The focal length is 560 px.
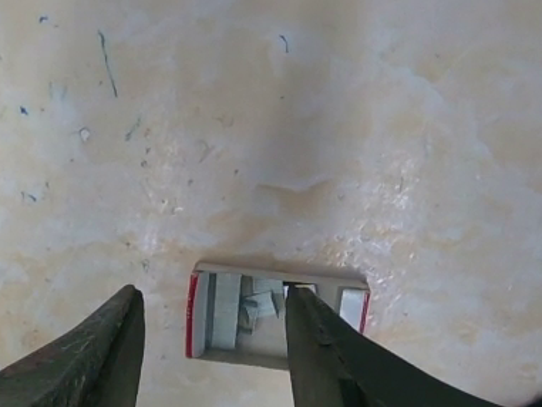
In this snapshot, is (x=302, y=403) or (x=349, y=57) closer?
(x=302, y=403)

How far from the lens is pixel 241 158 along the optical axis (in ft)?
0.69

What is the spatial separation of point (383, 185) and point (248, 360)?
0.09m

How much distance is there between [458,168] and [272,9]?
88mm

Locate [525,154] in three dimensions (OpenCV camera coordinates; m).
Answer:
(0.091, -0.017, 0.206)

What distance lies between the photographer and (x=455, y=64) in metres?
0.20

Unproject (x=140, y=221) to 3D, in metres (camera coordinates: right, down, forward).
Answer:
(-0.052, 0.007, 0.218)

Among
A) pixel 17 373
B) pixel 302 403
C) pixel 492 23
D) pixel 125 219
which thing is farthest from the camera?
pixel 125 219

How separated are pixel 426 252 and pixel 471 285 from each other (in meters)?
0.02

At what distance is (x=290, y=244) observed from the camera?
8.53 inches

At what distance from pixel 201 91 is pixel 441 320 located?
0.418 feet

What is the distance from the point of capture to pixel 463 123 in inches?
8.06

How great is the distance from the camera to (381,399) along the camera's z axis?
0.248 ft

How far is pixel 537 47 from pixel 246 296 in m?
0.14

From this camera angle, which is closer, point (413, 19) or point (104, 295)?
point (413, 19)

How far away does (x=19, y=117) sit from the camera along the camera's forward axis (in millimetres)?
212

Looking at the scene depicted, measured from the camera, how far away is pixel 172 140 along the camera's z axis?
0.21 metres

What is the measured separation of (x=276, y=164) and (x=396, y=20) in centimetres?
6.5

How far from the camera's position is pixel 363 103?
205mm

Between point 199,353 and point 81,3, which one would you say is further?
point 199,353

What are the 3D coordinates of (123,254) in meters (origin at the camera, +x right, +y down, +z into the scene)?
(-0.060, 0.020, 0.221)

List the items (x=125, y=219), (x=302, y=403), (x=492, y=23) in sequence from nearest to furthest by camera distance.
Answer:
(x=302, y=403) → (x=492, y=23) → (x=125, y=219)

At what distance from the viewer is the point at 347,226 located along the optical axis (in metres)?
0.21
